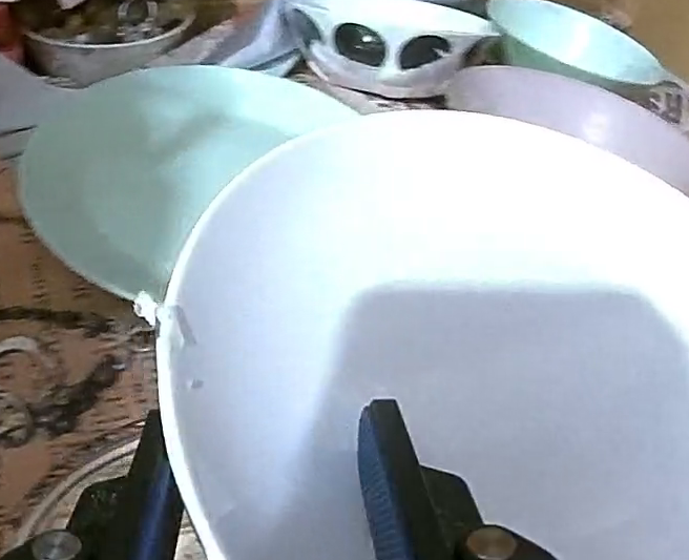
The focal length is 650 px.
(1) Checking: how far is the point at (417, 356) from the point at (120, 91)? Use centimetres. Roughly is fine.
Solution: Estimated: 23 centimetres.
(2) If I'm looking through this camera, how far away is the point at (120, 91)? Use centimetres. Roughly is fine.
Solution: The point at (120, 91) sits about 31 centimetres away.
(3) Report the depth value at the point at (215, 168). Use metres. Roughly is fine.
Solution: I'd say 0.30 metres.
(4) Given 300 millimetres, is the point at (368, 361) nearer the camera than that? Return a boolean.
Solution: true
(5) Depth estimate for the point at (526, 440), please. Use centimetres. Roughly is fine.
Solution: Approximately 15 centimetres.
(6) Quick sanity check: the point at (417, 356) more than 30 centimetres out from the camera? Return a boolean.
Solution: false
